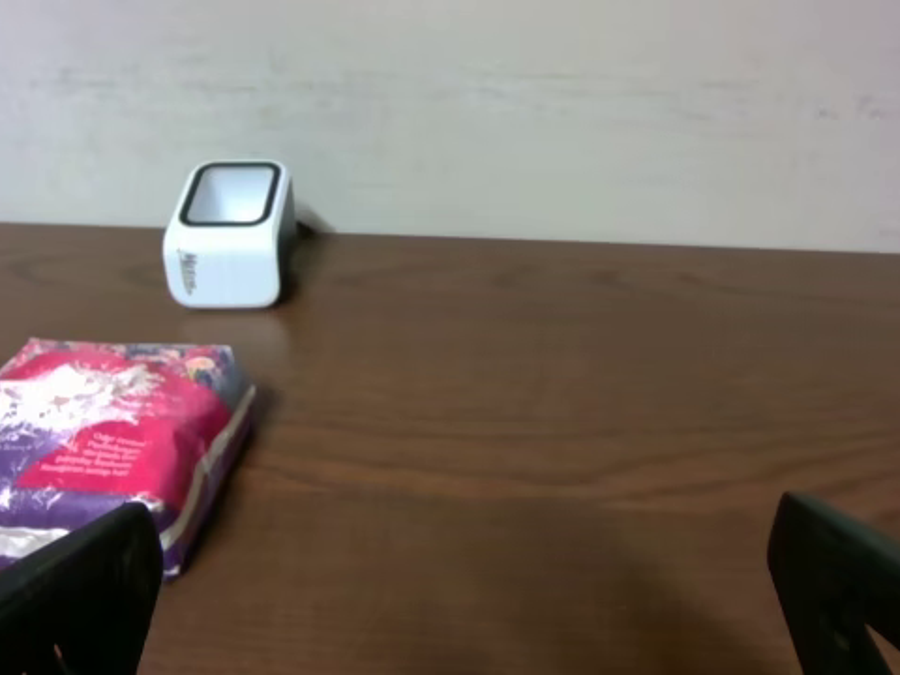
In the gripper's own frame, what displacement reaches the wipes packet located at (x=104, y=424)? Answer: 158 millimeters left / 78 millimeters down / 158 millimeters forward
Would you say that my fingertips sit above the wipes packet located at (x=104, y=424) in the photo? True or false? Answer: False
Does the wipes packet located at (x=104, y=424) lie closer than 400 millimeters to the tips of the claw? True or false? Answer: True
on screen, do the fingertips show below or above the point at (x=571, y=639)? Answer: Above
